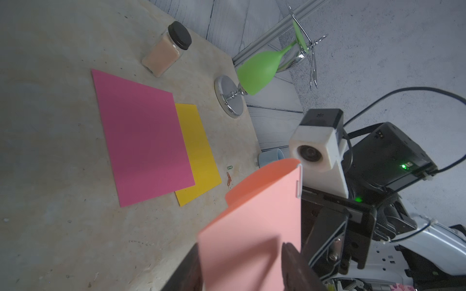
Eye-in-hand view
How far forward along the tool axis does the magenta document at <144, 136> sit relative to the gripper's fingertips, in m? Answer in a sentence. To be level with the magenta document at <144, 136>, the gripper must still advance 0.21 m.
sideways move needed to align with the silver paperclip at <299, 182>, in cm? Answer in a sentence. The lateral offset of the silver paperclip at <299, 182> from the gripper fingertips is 4 cm right.
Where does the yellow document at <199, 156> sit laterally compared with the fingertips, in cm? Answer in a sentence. The left/right displacement of the yellow document at <199, 156> relative to the tool tip is 9 cm left.
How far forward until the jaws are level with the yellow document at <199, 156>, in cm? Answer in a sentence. The approach-axis offset between the TCP and the yellow document at <199, 156> is 29 cm.
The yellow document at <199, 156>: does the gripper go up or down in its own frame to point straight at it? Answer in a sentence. In the gripper's frame, pointing straight at the yellow document at <199, 156> requires the gripper to move down.
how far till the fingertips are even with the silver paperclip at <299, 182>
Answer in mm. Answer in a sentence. The forward offset of the silver paperclip at <299, 182> from the gripper's fingertips along the gripper's pointing direction is 18 mm.
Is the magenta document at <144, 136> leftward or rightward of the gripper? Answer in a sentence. Relative to the gripper, the magenta document at <144, 136> is on the left.
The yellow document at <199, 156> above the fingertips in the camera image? Yes.
